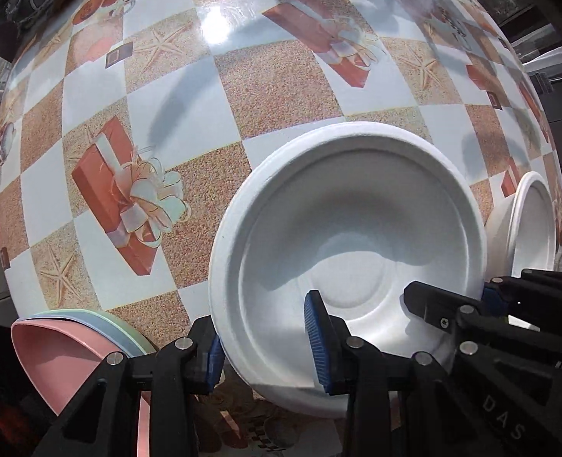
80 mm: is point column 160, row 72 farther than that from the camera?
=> Yep.
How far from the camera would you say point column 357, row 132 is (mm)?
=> 82 mm.
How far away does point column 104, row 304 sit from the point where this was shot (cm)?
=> 11.4 cm.
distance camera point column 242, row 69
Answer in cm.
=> 11.6 cm.
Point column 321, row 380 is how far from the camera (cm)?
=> 7.2 cm.
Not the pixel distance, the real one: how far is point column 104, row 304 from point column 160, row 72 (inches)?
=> 6.0 in.
